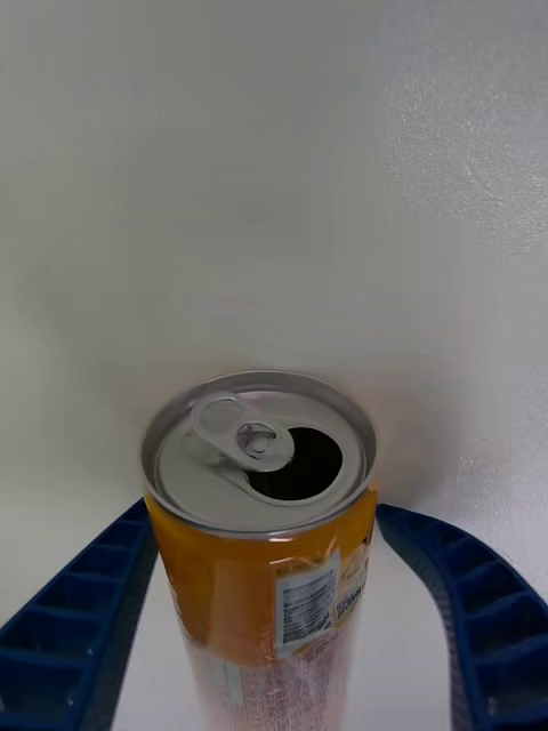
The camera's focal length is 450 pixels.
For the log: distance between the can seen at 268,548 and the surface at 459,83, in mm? 90 millimeters
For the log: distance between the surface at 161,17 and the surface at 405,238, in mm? 64 millimeters
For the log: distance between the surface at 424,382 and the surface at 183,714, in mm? 276 millimeters
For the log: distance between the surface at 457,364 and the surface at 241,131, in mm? 71 millimeters
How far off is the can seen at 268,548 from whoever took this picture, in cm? 8.2 centimeters
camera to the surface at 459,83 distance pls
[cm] 7.9 centimeters
